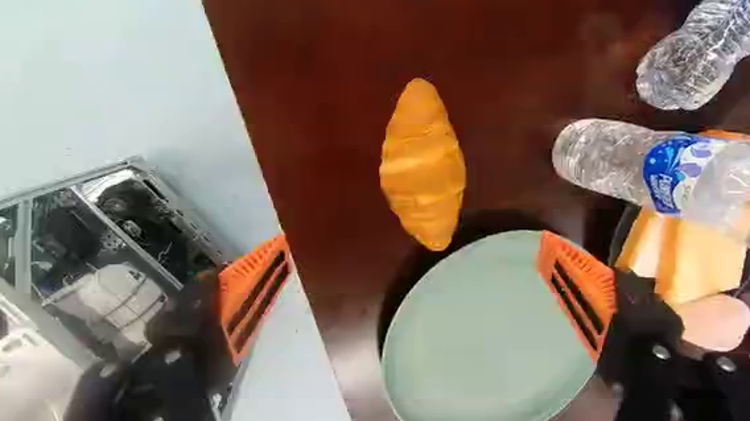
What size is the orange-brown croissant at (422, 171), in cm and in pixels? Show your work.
Physical size ≈ 12.0 cm
Endpoints: (412, 235), (436, 90)
Size in the image = √((436 - 412)² + (235 - 90)²) = 147 px
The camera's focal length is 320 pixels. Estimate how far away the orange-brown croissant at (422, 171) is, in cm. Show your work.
Distance = focal length · physical size / size in the image = 320 · 12.0 / 147 = 26.1 cm
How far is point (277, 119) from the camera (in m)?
0.248
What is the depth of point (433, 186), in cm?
24.1
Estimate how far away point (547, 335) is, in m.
0.357
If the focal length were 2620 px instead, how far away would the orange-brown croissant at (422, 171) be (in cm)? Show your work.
Distance = focal length · physical size / size in the image = 2620 · 12.0 / 147 = 213.9 cm
